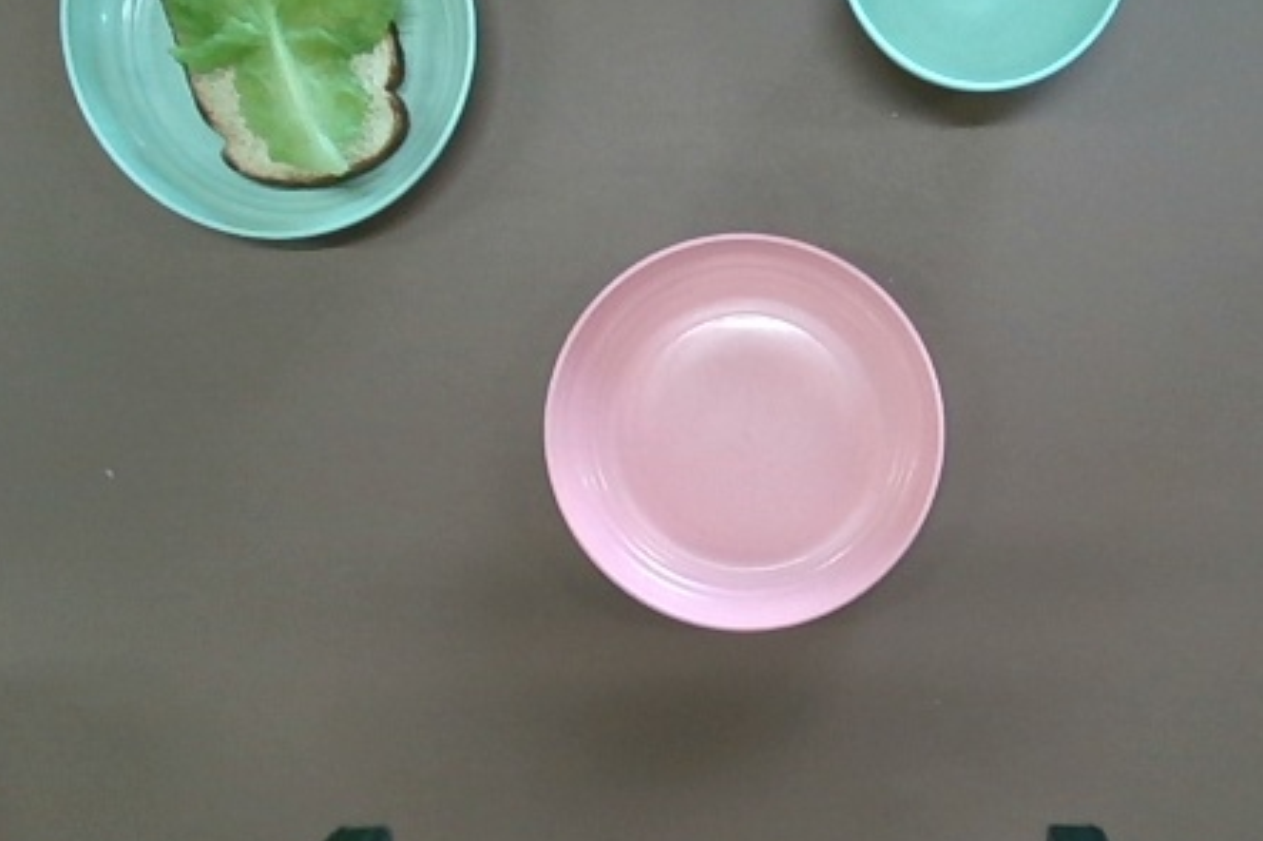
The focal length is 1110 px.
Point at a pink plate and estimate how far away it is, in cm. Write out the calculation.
Location: (748, 431)
Endpoints: (604, 573), (886, 290)
Span in the image = √((886 − 604)² + (573 − 290)²) = 400 px
Actual span ≈ 20.0 cm
Depth = focal length × actual span / span in the image = 1110 × 20.0 / 400 = 55.5 cm
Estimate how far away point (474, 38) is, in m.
0.540
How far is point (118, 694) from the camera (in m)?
0.588
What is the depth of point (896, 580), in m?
0.583
